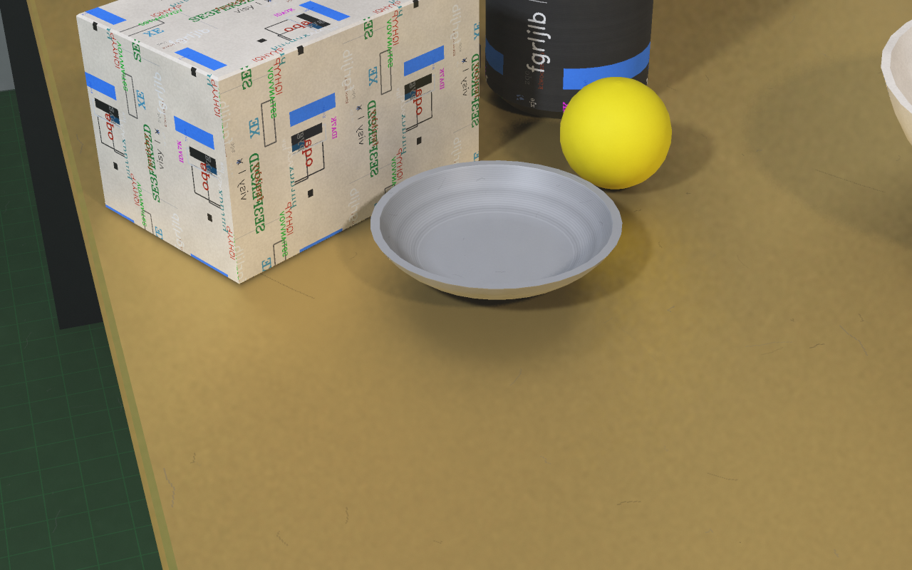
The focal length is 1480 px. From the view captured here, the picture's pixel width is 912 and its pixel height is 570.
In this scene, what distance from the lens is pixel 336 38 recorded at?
1.550 feet

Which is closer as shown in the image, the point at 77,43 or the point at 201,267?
the point at 201,267

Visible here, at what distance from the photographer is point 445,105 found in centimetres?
52.5

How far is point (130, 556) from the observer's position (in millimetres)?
1490

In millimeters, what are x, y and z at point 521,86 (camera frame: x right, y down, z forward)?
(25, -77, 574)

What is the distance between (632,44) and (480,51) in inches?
2.90

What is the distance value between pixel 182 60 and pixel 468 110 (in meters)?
0.121

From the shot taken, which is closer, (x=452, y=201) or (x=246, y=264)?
(x=246, y=264)

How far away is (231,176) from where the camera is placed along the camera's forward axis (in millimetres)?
461

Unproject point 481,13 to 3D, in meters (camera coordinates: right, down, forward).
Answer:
(0.011, -0.123, 0.671)

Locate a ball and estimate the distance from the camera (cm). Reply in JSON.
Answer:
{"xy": [615, 132], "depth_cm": 50.8}

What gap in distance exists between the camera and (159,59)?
46.0 cm

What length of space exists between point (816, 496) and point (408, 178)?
18.5cm

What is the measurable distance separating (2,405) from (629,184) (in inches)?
52.13

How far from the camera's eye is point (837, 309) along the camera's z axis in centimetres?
46.9

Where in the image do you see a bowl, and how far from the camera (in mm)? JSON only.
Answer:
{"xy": [496, 228], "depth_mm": 504}

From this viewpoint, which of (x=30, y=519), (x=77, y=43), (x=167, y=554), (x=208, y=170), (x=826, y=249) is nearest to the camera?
(x=167, y=554)

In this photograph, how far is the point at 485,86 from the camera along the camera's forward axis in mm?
607

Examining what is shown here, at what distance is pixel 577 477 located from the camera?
0.401 meters
